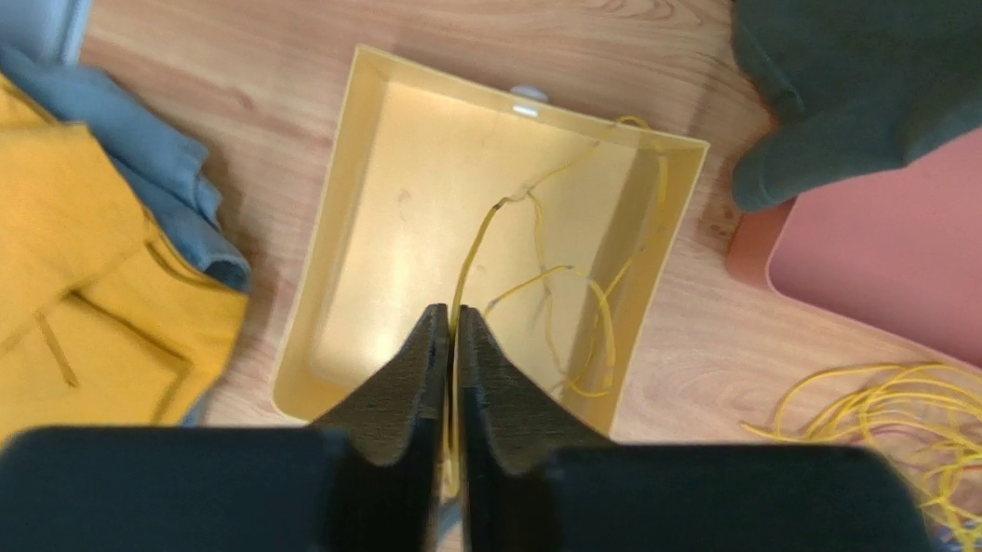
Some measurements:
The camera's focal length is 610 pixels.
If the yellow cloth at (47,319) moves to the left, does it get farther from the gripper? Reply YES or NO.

YES

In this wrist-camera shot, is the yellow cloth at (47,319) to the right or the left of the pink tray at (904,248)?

left

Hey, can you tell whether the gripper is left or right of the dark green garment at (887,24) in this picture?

left

